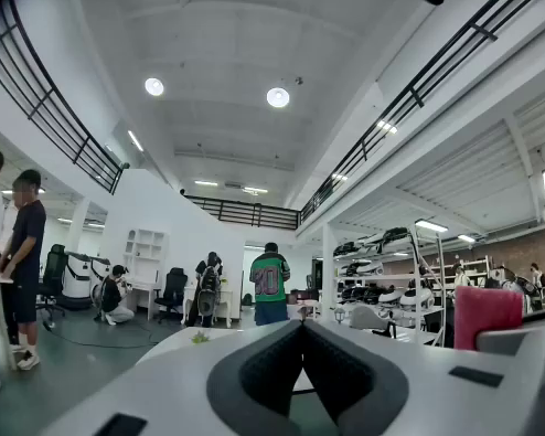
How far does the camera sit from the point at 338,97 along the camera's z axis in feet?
11.999

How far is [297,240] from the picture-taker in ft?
19.375

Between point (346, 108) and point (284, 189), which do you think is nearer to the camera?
point (346, 108)

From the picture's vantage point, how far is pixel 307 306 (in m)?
2.224

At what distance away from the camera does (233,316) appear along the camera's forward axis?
11.508 ft

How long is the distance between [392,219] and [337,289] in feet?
7.235

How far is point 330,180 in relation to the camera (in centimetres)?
407.2

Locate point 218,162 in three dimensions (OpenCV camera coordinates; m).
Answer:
(-2.146, -2.212, 6.581)

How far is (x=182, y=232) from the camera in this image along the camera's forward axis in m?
3.867

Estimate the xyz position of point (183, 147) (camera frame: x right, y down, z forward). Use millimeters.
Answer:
(-3471, -2777, 6118)

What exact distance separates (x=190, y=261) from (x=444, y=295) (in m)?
4.756

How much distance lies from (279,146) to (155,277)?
5412mm

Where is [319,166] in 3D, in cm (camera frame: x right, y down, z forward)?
(152.8, -177.0, 538.0)

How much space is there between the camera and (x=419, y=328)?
108.3cm

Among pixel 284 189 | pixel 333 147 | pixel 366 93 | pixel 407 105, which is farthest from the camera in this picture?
pixel 284 189

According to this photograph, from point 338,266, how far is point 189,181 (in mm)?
6615

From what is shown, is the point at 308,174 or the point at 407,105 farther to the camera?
the point at 308,174

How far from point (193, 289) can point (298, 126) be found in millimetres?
5255

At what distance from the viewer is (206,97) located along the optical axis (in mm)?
4201

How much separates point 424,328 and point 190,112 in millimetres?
7419

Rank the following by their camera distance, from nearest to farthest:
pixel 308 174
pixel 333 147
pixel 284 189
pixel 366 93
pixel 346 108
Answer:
pixel 366 93
pixel 346 108
pixel 333 147
pixel 308 174
pixel 284 189

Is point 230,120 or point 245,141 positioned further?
point 245,141

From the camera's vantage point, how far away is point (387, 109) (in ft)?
6.905
